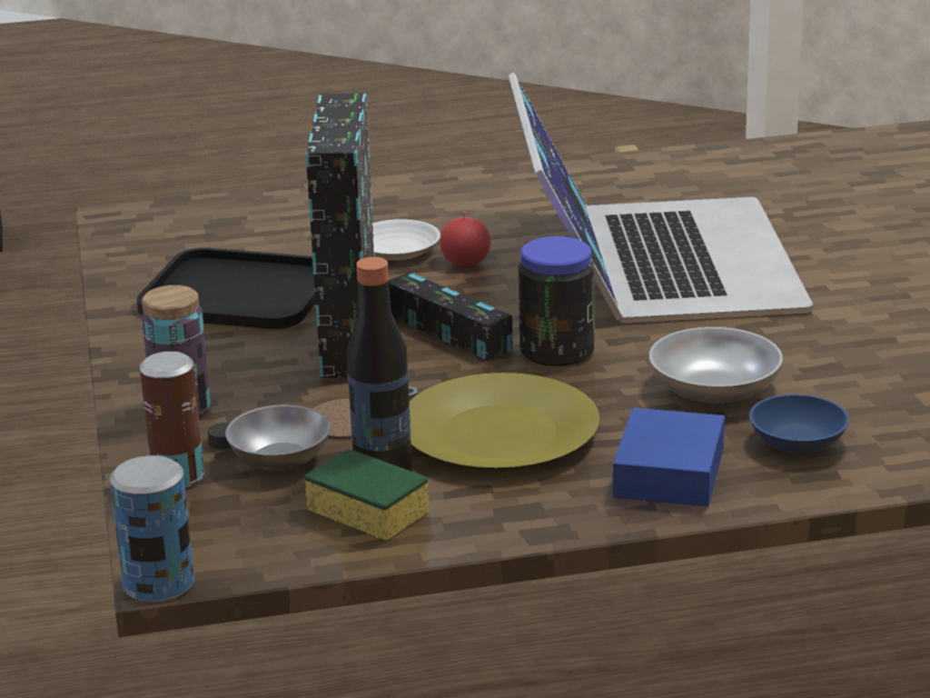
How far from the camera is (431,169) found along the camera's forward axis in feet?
17.079

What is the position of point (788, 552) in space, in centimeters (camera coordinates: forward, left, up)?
(353.4, -55.6, -34.8)

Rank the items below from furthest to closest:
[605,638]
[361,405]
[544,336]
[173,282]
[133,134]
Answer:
[133,134] → [605,638] → [173,282] → [544,336] → [361,405]

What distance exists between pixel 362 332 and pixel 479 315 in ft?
1.084

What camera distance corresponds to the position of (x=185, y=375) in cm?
202.5

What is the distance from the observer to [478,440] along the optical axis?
2.143 meters

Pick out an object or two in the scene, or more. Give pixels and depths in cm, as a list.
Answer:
- bowl (403, 239): 262.4 cm
- box (339, 220): 220.5 cm

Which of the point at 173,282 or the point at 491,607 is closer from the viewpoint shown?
the point at 173,282

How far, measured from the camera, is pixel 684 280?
2.466 meters

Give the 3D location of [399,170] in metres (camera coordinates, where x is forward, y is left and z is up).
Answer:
(5.207, 0.167, 0.451)

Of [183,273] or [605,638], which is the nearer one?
[183,273]

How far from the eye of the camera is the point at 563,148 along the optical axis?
531.2cm

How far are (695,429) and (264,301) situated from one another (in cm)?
63.1

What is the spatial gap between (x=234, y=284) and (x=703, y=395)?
648 mm

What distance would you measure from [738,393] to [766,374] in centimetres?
7.9

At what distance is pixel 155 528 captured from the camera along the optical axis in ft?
6.079

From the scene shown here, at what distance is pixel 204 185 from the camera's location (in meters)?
5.150

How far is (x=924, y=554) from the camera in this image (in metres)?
3.514
